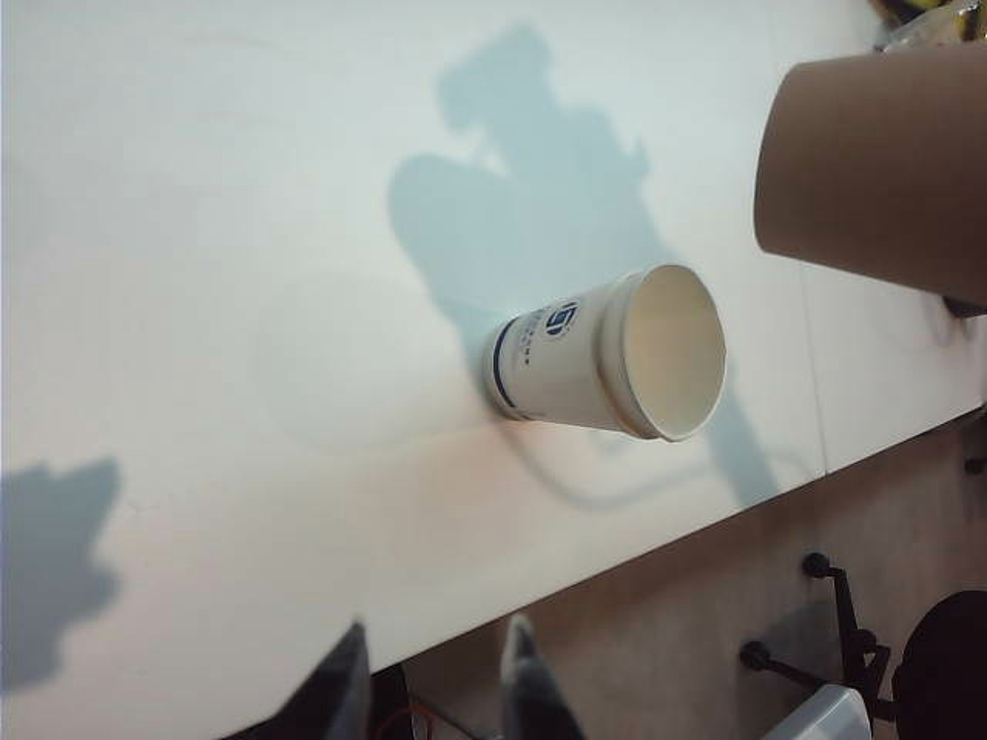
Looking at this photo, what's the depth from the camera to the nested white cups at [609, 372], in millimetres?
281
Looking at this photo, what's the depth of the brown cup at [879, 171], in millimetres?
169
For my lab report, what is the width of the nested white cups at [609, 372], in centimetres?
6.6
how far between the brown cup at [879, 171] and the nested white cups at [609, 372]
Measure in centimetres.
13.1
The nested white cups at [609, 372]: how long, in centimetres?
11.4
